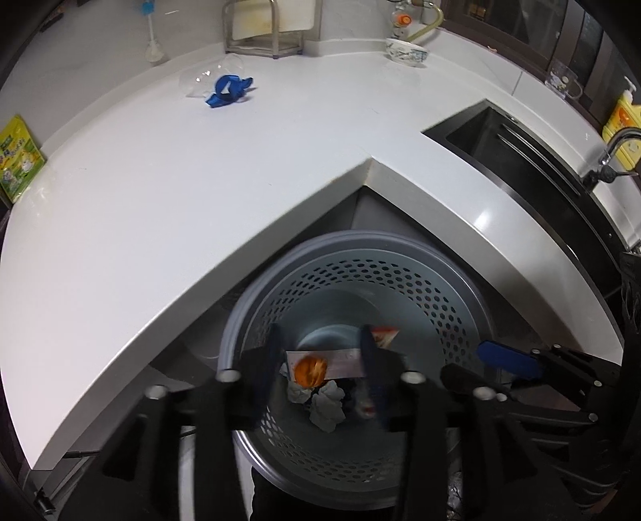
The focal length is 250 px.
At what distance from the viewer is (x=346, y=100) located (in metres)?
0.258

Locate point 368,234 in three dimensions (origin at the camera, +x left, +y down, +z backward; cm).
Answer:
(-4.6, -3.3, -23.0)

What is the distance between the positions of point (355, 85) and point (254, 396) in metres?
0.397

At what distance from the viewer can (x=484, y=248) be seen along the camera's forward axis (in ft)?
0.561

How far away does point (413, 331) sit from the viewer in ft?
1.057

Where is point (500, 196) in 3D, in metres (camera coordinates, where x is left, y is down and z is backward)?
(-0.184, -0.074, -0.195)

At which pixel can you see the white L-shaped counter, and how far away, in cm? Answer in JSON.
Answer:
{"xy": [160, 192], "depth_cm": 16.7}

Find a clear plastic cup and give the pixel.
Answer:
(202, 83)

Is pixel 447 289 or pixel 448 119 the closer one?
pixel 447 289

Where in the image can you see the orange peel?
(310, 370)

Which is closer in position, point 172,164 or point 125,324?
point 125,324

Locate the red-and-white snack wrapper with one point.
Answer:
(384,334)

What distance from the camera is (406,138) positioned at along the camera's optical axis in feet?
0.728

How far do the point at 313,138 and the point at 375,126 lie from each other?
2.97 inches

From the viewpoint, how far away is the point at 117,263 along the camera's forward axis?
13.4 centimetres

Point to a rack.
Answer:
[275, 35]

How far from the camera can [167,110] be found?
24.7 centimetres

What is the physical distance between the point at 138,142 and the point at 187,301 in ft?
0.773

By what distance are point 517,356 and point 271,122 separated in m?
0.302

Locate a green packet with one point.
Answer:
(17, 156)

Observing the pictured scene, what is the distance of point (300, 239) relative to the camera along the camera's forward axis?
223 mm

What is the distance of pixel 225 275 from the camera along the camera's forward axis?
153 mm
